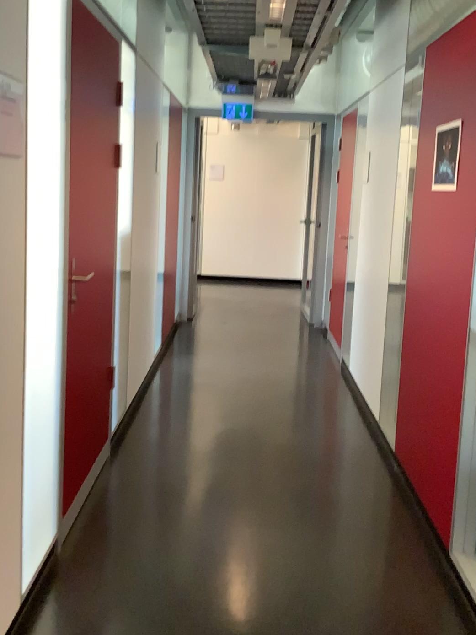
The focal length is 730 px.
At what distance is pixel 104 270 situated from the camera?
133 inches

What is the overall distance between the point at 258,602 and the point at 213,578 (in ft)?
0.70

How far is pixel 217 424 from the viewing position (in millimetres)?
4434

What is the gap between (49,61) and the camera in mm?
2328

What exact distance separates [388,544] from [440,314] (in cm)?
99

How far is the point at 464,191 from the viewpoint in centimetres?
286

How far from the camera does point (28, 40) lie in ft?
6.89

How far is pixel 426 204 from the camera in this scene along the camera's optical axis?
134 inches

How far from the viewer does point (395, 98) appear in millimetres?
4402

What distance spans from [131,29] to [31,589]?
3354mm

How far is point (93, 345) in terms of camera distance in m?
3.37

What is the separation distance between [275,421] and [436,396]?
1560 mm

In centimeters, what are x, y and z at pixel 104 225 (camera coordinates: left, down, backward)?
(61, -42, -332)

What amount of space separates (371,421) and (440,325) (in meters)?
1.61

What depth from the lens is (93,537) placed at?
3.04 meters

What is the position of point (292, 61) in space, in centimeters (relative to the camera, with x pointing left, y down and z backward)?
(-35, -166, -464)

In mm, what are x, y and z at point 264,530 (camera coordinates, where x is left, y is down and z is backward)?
(-115, 896, -3128)

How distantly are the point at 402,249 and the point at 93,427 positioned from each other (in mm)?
1834
